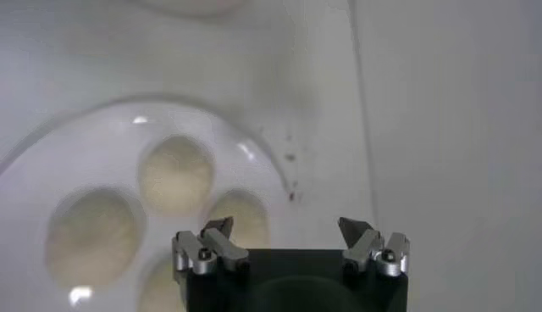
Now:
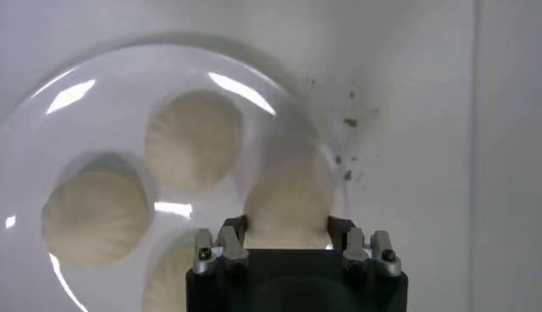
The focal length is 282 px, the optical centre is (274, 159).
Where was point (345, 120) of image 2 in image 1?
[286, 156]
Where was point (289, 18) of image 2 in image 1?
[241, 83]
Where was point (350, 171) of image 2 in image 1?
[293, 192]
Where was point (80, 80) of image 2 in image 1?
[78, 130]
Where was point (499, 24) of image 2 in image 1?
[375, 90]
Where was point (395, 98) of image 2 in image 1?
[318, 139]
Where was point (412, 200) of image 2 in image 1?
[338, 212]
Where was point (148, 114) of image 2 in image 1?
[136, 155]
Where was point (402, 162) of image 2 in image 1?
[329, 184]
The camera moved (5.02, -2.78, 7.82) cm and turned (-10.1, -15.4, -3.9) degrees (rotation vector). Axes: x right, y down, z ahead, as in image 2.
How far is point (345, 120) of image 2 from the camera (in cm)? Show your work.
Same point in image 1: (286, 156)
Lens distortion: small
With the camera's turn undone = (286, 156) rotated by (10.1, 15.4, 3.9) degrees = (368, 108)
Parallax in x = 368 - 345 = 23 px
Pixels from centre = 368 - 274 = 94 px
Depth = (focal length · move right - pixels from centre · move ahead) / parallax = (282 · 5.02 - 94 · 7.82) / 23 = (1415.64 - 735.08) / 23 = 680.56 / 23 = 29.6 cm
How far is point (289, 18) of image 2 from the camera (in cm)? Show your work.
Same point in image 1: (241, 83)
Lens distortion: small
With the camera's turn undone = (241, 83) rotated by (10.1, 15.4, 3.9) degrees = (325, 26)
Parallax in x = 325 - 289 = 36 px
Pixels from centre = 325 - 274 = 51 px
Depth = (focal length · move right - pixels from centre · move ahead) / parallax = (282 · 5.02 - 51 · 7.82) / 36 = (1415.64 - 398.82) / 36 = 1016.82 / 36 = 28.2 cm
